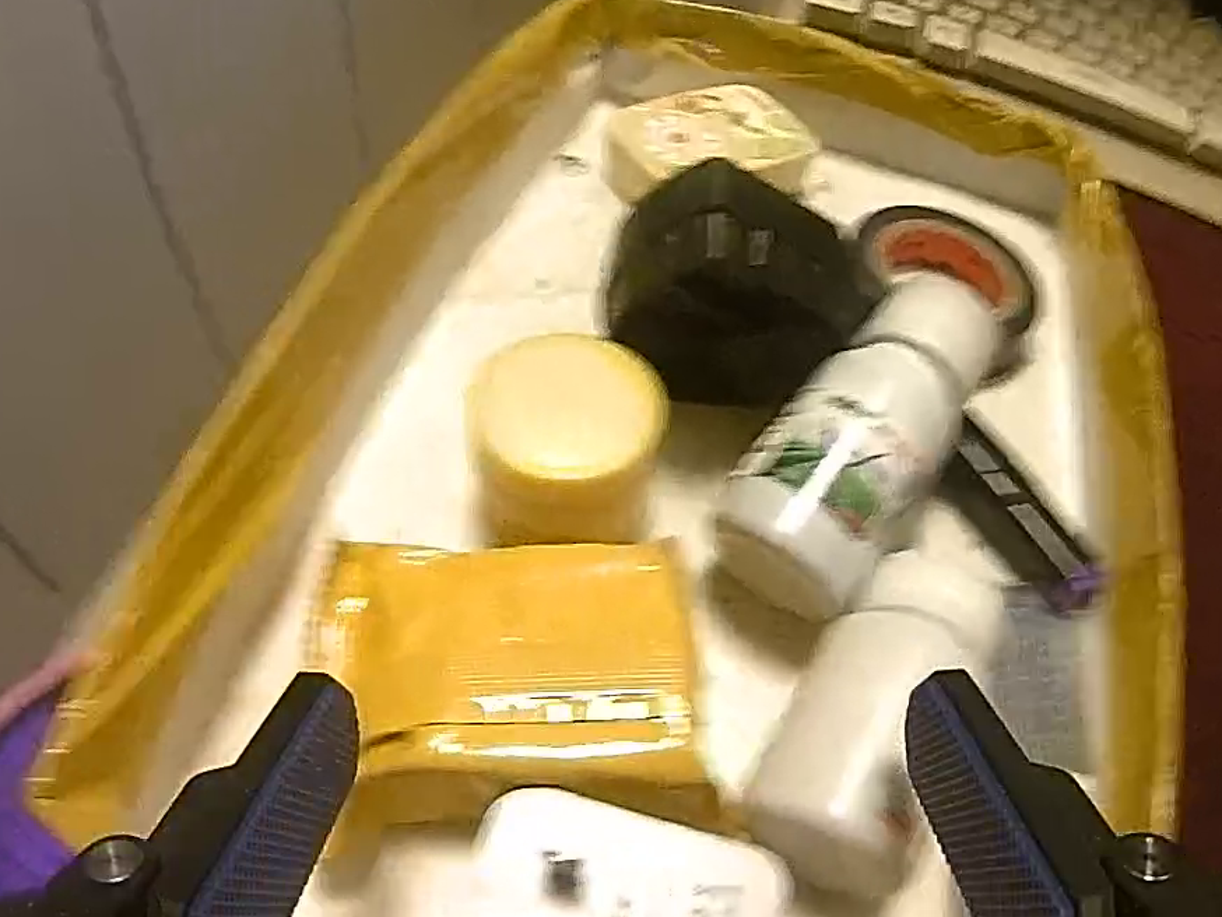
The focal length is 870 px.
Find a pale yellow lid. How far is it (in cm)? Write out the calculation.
Position in the image: (568, 445)
Edge pixels: (469, 442), (665, 437)
Size in pixels = √((665 − 469)² + (442 − 437)²) = 196 px
True size ≈ 3.7 cm
Distance from the camera = focal length × true size ÷ size in pixels = 870 × 3.7 ÷ 196 = 16.4 cm
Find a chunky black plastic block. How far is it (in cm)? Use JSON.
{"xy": [729, 291], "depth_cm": 17.8}
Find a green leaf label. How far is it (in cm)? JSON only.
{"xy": [854, 445], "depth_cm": 16.2}
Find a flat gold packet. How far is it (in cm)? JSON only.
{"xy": [519, 654], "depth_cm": 14.4}
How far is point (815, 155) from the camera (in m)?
0.26
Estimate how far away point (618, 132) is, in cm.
24.0
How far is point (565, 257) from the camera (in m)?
0.23
